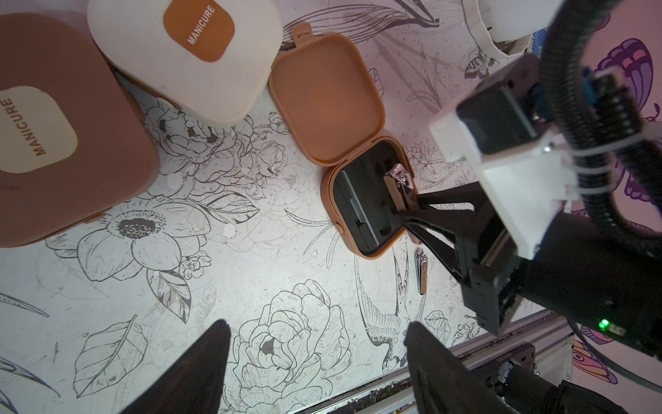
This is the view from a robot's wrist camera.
If the end effector wanted to touch the closed cream case near (x=187, y=54), how should it shift along each of its own axes?
Answer:
left by 9.4 cm, up by 10.2 cm, forward by 13.1 cm
If the end effector wanted to touch the closed brown case near (x=64, y=128), how should it shift along each of its own axes?
Answer:
left by 15.2 cm, up by 6.3 cm, forward by 8.0 cm
The open tan case near (x=361, y=200) — depth?
Answer:
24.8 cm
